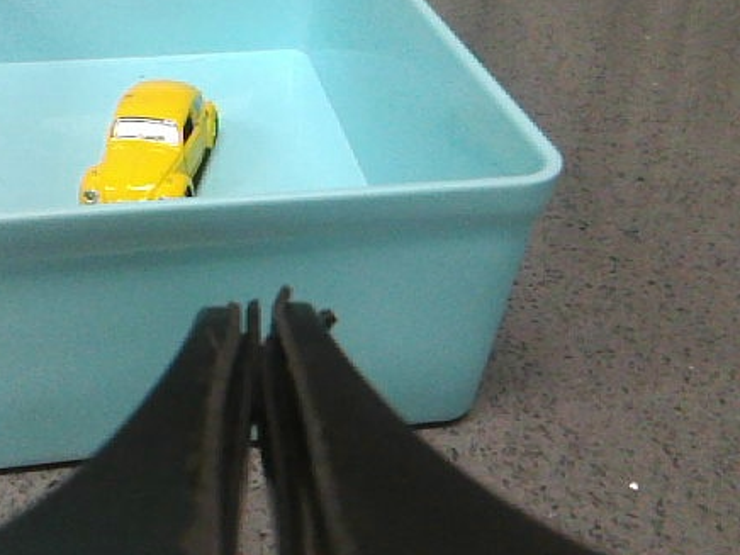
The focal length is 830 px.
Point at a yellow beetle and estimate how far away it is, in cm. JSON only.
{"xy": [163, 131], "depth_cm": 36.9}
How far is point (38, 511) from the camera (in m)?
0.067
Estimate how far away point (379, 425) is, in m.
0.084
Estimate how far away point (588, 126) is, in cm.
45.0
